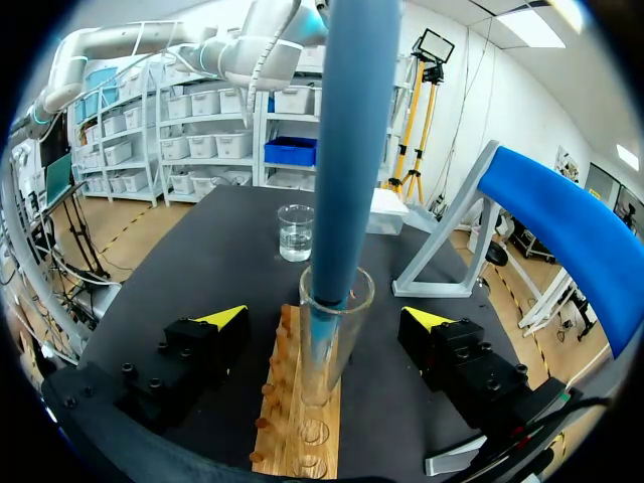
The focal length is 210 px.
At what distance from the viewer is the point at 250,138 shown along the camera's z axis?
173.0 centimetres

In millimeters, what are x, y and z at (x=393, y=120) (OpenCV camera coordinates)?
(657, -1117, 1782)

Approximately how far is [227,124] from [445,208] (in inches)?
109.03

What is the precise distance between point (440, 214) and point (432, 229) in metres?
2.273

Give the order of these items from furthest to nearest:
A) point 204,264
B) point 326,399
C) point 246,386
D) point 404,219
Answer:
point 404,219 → point 204,264 → point 246,386 → point 326,399

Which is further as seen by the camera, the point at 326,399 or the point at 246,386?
the point at 246,386

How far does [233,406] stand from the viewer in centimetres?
15.5

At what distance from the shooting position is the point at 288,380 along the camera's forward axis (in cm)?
18.5

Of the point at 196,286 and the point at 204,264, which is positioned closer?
the point at 196,286

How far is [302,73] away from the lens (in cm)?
142.9

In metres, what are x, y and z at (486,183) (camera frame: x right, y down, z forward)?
(0.195, -0.062, 0.199)

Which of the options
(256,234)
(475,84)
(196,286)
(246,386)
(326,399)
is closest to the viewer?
(326,399)

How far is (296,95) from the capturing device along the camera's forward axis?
1.338 metres

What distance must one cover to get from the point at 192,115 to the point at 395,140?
2.060 m

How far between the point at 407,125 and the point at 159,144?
232.6cm

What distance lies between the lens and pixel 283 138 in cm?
195.9

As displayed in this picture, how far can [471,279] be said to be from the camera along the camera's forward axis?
309mm

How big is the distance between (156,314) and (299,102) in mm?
1622

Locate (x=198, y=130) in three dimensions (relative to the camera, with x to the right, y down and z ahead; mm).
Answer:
(-1475, -1209, 1914)

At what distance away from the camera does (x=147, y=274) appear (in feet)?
0.901

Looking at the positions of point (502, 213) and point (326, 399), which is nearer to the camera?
point (326, 399)

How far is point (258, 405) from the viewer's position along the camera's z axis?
0.163m

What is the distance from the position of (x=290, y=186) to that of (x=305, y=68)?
107.3cm
